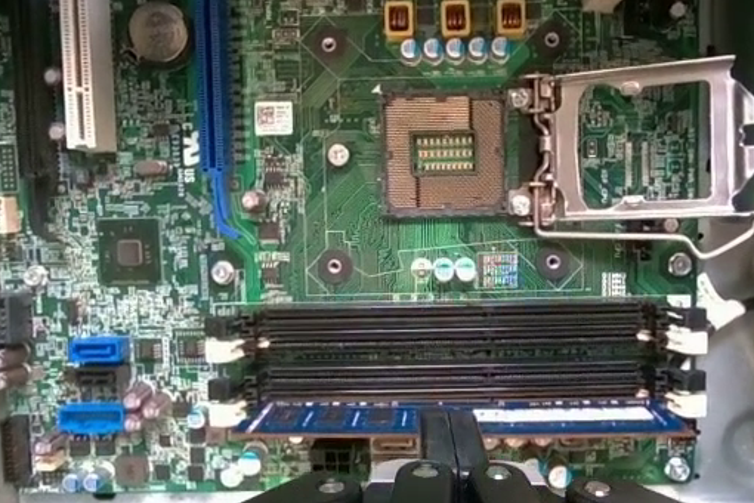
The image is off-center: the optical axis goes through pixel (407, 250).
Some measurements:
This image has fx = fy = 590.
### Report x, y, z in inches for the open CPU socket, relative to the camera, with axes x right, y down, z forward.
(0.5, -1.3, 7.8)

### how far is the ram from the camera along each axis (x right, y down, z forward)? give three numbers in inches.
(-0.7, 2.2, 7.5)

